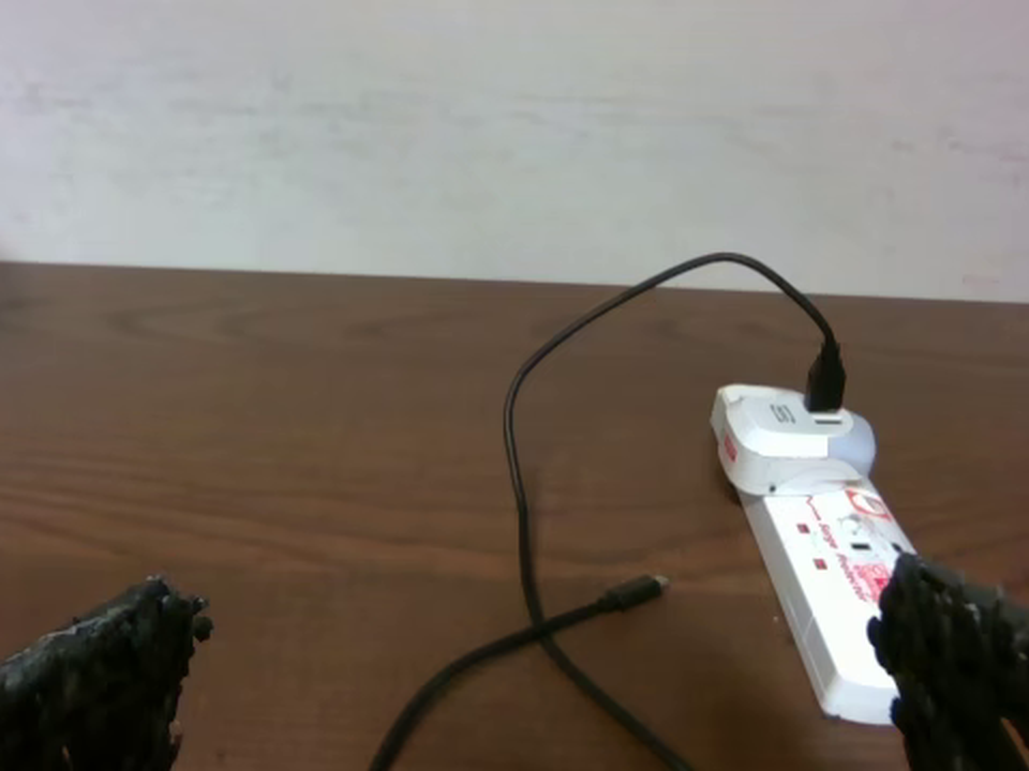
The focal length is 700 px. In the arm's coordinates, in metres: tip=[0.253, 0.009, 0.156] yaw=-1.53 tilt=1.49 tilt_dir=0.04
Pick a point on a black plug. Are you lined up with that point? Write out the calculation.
Black plug: at (826, 384)
Going straight down, the gripper lands: below the picture
Gap right in the picture ~ 0.153 m
Gap up in the picture ~ 0.230 m
Picture right, in the arm's axes = (cos(yaw), sin(yaw)) = (cos(-1.53), sin(-1.53)) = (0.041, -0.999)
Picture up, in the arm's axes = (-sin(yaw), cos(yaw)) = (0.999, 0.041)
Move = gap right * picture right + gap up * picture up = 0.153 * (0.041, -0.999) + 0.230 * (0.999, 0.041) = (0.236, -0.143) m
Target = tip + move = (0.253, 0.009) + (0.236, -0.143) = (0.489, -0.134) m
Distance to move = sqrt(0.236**2 + (-0.143)**2) = 0.276 m
Lined up (within 0.02 m)? 0.276 >= 0.02, so no
